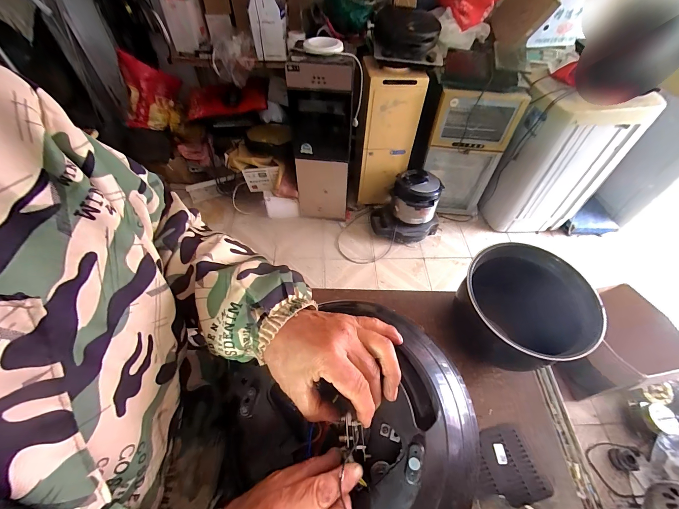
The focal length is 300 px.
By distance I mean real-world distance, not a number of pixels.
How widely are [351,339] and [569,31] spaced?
222.4 cm

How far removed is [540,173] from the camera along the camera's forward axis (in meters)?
1.644

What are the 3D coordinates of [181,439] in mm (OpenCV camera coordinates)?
(-194, 227, 365)

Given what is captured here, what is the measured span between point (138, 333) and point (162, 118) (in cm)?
211.3

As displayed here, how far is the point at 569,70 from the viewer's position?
55.60 inches

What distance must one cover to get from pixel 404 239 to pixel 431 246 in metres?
0.173

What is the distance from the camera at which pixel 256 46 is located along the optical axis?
5.007 ft

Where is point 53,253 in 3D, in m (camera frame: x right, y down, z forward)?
(-0.204, -0.001, 0.213)

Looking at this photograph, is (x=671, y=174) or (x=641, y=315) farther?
(x=671, y=174)

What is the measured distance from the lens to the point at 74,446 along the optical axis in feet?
0.602

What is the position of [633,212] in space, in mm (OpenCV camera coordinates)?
(1920, -276, 1950)

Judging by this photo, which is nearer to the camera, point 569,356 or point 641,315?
point 569,356

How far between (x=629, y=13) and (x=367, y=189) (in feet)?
5.097

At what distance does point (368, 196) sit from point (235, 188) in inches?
35.52

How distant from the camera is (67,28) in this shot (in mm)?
1845

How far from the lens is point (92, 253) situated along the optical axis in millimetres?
229

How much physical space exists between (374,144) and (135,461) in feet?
5.444

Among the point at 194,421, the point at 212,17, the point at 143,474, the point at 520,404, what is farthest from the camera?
the point at 212,17

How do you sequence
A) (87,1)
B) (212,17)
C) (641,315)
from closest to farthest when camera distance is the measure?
(641,315), (212,17), (87,1)

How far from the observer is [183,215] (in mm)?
362

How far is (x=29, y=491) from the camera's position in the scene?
0.535ft

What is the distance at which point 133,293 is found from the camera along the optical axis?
0.845 feet
